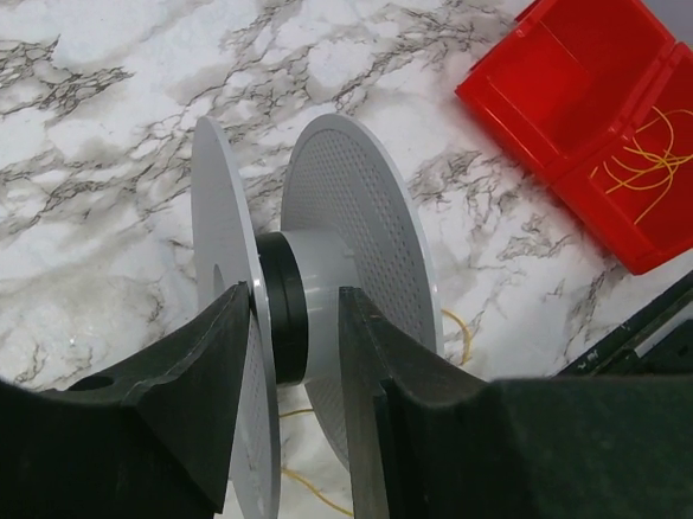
Side offset from my fingertips to the spool? Reply in plain English.

0.7 centimetres right.

Tell me whether the thin flange at (344,187) is left or right of the end effector. Reply in plain English.

I'm going with right.

How far in front of the tool tip does the spool sit along the tool axis, ignoring sideways offset? Reply in plain English.

5.6 centimetres along the approach axis.

find the forward offset of the thin flange at (344,187) from the fingertips along the gripper's pointing direction
Reply in plain English.

6.3 centimetres more.

